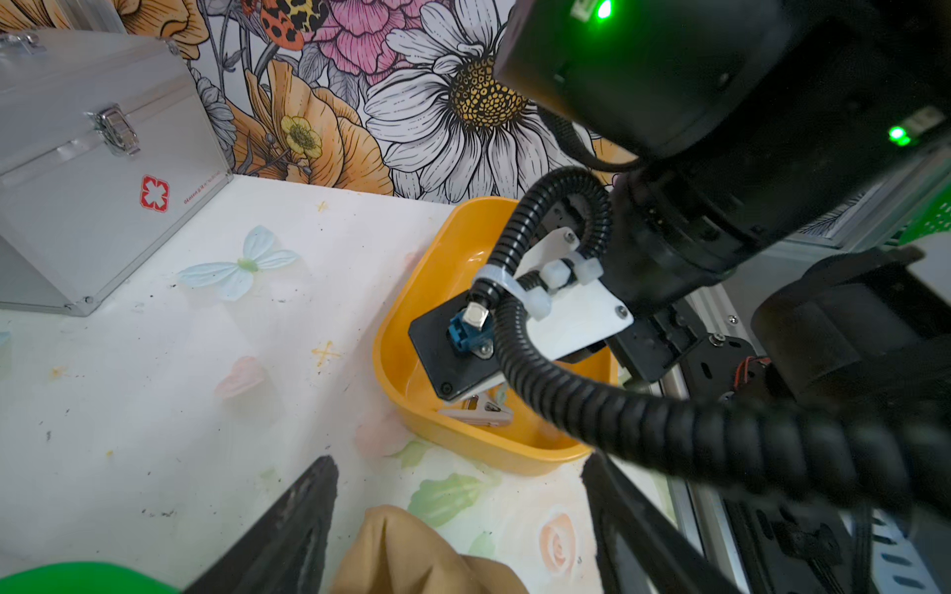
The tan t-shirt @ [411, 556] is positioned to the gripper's left.
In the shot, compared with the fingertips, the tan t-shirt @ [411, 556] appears lower.
